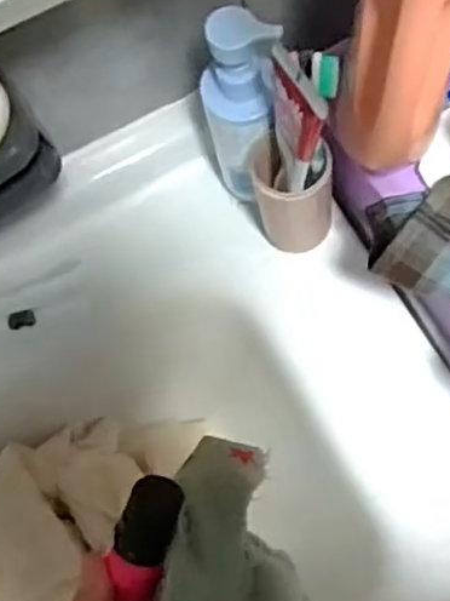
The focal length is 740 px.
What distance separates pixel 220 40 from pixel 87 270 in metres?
0.24

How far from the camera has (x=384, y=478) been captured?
1.841 feet

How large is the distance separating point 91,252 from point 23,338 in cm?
9.2

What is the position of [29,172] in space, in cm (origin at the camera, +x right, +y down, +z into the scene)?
(-12.4, -8.0, 51.6)

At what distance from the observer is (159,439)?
0.73 metres

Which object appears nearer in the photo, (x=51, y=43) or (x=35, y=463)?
(x=51, y=43)

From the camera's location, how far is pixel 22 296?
64.8 cm

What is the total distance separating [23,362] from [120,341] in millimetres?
86

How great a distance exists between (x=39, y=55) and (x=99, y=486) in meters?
0.35

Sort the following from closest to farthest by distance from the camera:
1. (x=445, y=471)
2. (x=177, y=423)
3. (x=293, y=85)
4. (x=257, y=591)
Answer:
(x=257, y=591)
(x=293, y=85)
(x=445, y=471)
(x=177, y=423)

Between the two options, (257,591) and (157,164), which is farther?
(157,164)

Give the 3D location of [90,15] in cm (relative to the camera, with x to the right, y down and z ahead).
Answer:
(-9.1, -19.5, 56.1)

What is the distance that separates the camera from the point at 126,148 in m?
0.65

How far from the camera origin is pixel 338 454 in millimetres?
586

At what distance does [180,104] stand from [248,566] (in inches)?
17.45

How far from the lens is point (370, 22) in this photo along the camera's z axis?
17.41 inches

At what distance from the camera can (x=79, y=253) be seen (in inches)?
26.05

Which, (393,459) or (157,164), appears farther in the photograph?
(157,164)

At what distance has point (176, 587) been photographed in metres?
0.28

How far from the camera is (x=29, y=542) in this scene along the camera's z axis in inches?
25.08

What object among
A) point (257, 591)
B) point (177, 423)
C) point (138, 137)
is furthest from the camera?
point (177, 423)

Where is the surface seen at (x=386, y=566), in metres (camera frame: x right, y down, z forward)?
(0.125, 0.207, 0.548)

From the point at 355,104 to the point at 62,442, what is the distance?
1.344ft
